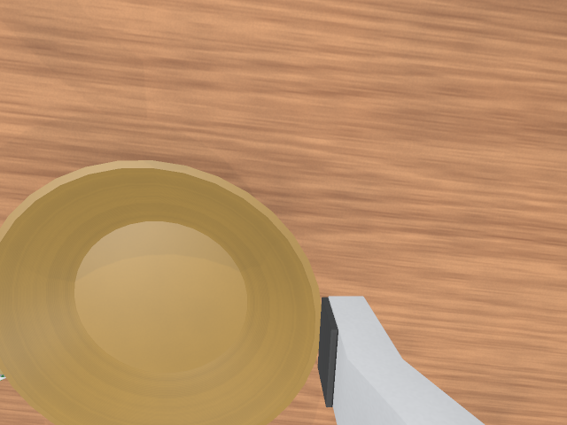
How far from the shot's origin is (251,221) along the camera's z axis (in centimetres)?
18.0

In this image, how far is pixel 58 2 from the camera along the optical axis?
0.540ft

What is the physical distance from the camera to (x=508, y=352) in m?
0.234

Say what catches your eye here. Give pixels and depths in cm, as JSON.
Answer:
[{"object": "plate", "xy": [150, 300], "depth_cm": 20.6}]

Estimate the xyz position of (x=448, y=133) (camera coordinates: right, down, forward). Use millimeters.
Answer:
(70, -34, 193)

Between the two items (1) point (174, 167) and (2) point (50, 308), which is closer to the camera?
(1) point (174, 167)

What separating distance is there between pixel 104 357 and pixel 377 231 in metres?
0.147

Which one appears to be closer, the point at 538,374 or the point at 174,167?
the point at 174,167

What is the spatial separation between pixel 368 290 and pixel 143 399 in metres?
0.124

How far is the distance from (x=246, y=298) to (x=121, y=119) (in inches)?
3.90

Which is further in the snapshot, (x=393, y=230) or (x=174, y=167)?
(x=393, y=230)

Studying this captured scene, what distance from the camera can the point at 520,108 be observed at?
0.630 ft

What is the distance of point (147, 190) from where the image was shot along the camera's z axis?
0.578ft

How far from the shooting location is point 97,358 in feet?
0.695

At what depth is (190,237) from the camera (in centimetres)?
19.6

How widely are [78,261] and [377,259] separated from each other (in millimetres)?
139

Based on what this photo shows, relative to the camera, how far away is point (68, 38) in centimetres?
16.9

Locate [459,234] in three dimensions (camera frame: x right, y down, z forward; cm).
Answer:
(8.0, 1.0, 21.0)
